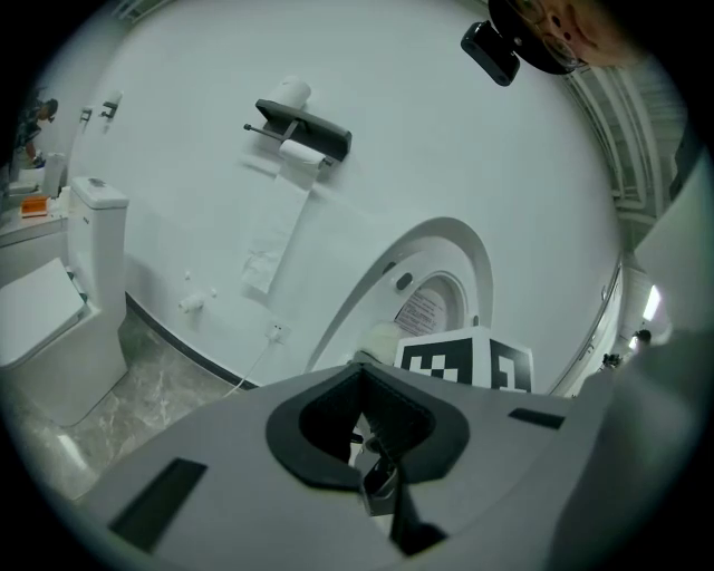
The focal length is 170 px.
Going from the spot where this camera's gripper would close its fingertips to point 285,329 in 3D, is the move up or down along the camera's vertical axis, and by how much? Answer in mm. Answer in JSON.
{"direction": "down", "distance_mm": 107}

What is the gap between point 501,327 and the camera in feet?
2.029

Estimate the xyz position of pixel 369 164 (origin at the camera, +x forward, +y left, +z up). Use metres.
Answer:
(0.425, -0.036, 0.346)

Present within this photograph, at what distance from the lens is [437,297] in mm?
378

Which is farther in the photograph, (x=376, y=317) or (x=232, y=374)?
(x=232, y=374)

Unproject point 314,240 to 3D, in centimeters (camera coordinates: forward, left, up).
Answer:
(47.9, 12.7, 13.0)

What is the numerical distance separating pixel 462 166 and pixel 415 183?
0.188m

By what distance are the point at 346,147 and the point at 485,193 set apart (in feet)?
1.576

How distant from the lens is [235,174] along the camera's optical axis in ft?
1.321

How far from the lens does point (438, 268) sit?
32.2 cm

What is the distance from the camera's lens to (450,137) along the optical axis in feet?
1.314

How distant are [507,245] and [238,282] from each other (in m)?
0.987

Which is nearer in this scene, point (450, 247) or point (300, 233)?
point (450, 247)

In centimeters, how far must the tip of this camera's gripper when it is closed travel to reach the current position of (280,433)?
7.5

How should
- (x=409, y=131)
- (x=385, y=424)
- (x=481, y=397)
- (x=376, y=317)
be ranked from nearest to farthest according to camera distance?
(x=481, y=397) → (x=385, y=424) → (x=376, y=317) → (x=409, y=131)

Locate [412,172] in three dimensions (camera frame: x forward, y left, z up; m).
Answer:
(0.435, -0.164, 0.335)

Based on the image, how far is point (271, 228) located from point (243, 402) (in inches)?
17.71

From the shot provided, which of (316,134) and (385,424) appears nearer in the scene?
(385,424)

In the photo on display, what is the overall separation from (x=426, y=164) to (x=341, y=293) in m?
0.485

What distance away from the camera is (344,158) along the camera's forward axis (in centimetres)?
41.5

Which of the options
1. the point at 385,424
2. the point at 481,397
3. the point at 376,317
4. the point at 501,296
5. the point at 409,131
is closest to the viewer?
the point at 481,397

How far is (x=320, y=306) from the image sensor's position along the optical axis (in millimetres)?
537

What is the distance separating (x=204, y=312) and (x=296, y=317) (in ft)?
1.315

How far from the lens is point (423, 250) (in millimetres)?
355

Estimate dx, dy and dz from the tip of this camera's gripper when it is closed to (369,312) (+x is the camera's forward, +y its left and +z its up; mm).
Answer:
(169, -13, 5)

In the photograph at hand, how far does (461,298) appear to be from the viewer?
352 mm

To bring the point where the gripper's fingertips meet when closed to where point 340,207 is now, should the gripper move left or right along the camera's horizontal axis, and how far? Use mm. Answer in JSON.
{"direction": "left", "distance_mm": 55}
